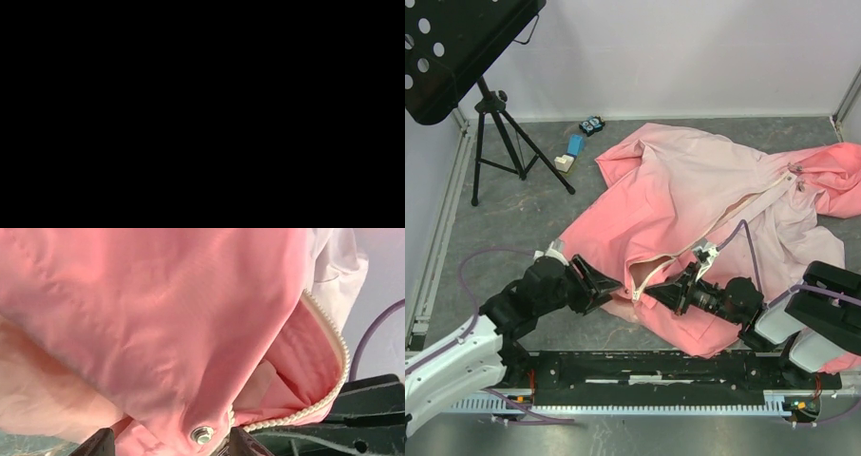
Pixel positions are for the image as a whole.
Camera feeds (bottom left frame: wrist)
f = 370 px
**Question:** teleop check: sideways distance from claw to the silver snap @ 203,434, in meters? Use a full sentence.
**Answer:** The horizontal offset in the image from the tool tip to the silver snap @ 203,434 is 0.015 m right.

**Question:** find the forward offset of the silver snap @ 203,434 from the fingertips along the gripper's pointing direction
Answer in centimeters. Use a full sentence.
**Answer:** The forward offset of the silver snap @ 203,434 from the gripper's fingertips along the gripper's pointing direction is 1.0 cm.

